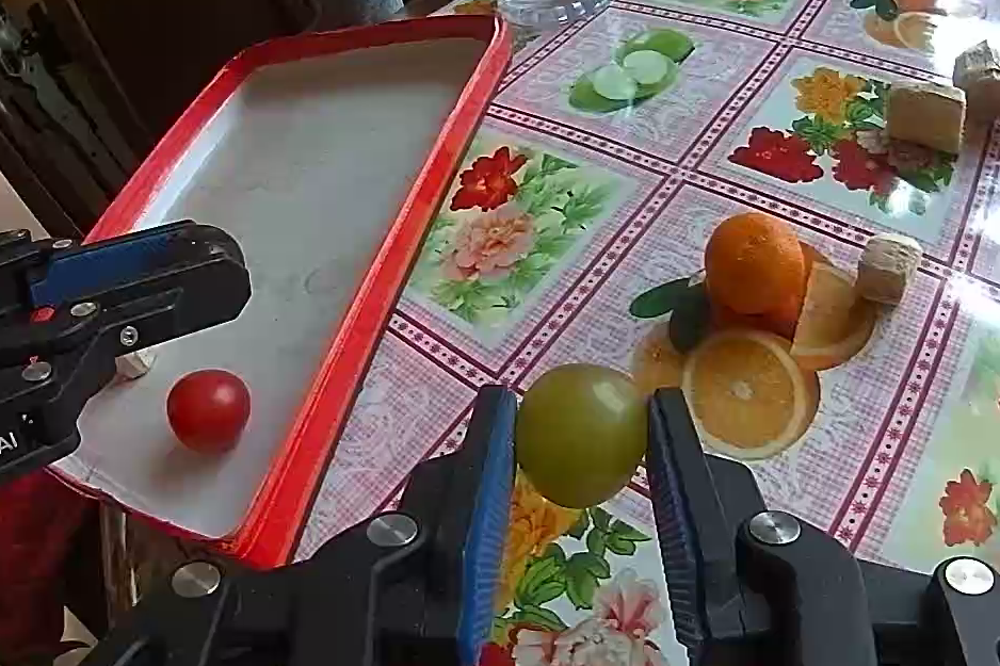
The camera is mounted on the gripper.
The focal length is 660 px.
Query: If you slide a card upward over the picture from the bottom, which of the small tan block at (929, 115) or the red tomato at (212, 399) disappears sooner? Format: JSON
Result: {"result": "the red tomato"}
Query: If the small tan block at (929, 115) slides right in the image, does the sideways gap between it and the red tomato at (212, 399) get smaller? Format: JSON
Result: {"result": "no"}
Query: If this picture were projected onto a translucent screen, which side would the red tomato at (212, 399) be on for someone watching from behind it: right or left? Format: JSON
Result: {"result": "right"}
Query: Suppose the robot picks up the small orange at (757, 264), then the small tan block at (929, 115). Which way does its hand move between the picks, left or right? Format: JSON
Result: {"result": "right"}
Query: Is it true that the green round fruit at (579, 418) is closer to the camera than the small orange at (757, 264)? Format: JSON
Result: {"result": "yes"}
Query: Making a two-panel strip of the small orange at (757, 264) and the green round fruit at (579, 418) arranged as they are in the photo, which panel goes on the right, the green round fruit at (579, 418) or the small orange at (757, 264)? Format: JSON
Result: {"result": "the small orange"}
